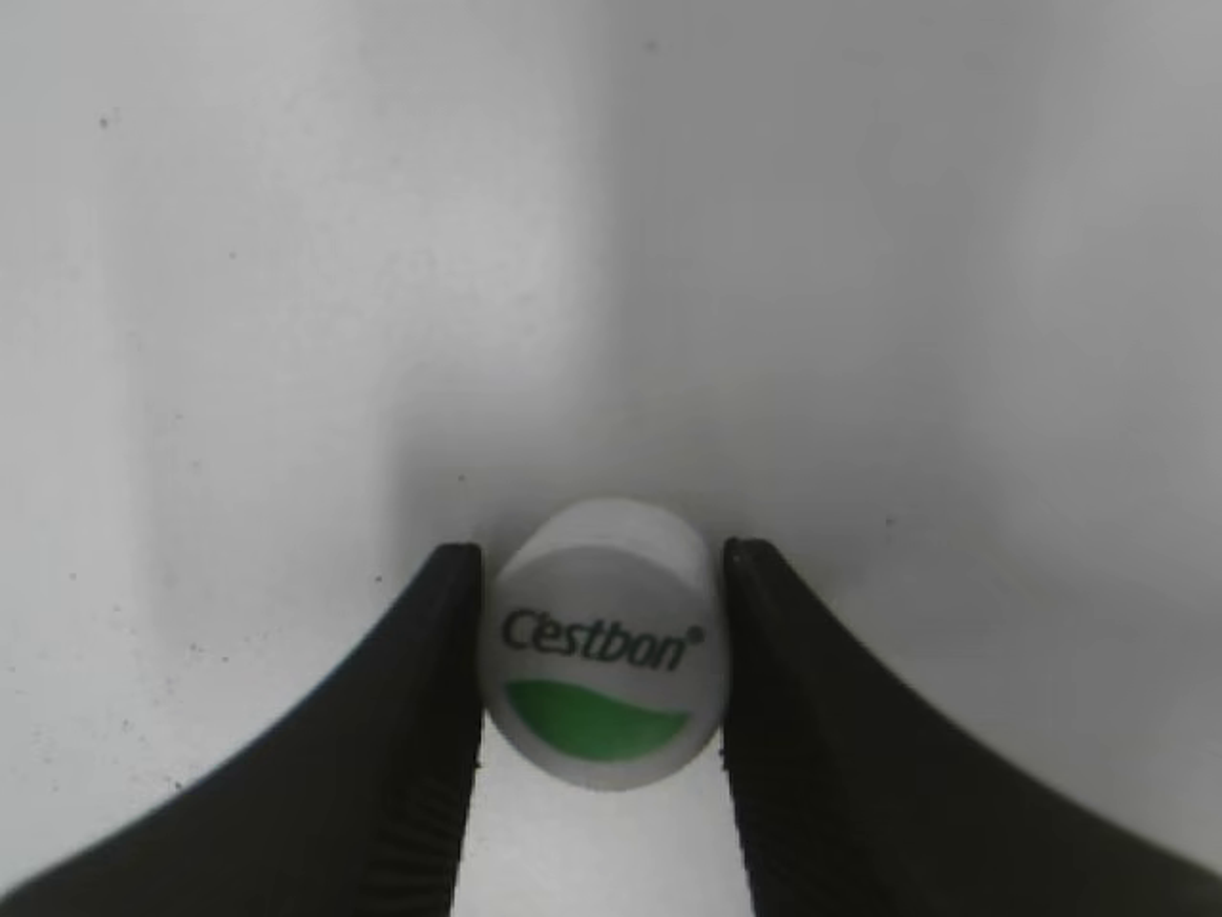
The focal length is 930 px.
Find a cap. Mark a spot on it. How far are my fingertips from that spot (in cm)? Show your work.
Where the fingertips would meet: pixel (606, 619), depth ≈ 12.1 cm
Cap: pixel (602, 639), depth ≈ 10.8 cm
Ahead = object depth - fingertip depth = 10.8 - 12.1 = -1.3 cm
Right of the fingertips ≈ 0.0 cm
Down from the fingertips ≈ -0.1 cm
Straight-line distance = √(ahead² + right² + down²) = √((-1.3)² + 0.0² + (-0.1)²) = 1.3 cm
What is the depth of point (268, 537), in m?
0.126
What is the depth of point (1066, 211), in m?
0.109
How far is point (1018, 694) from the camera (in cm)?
12.4
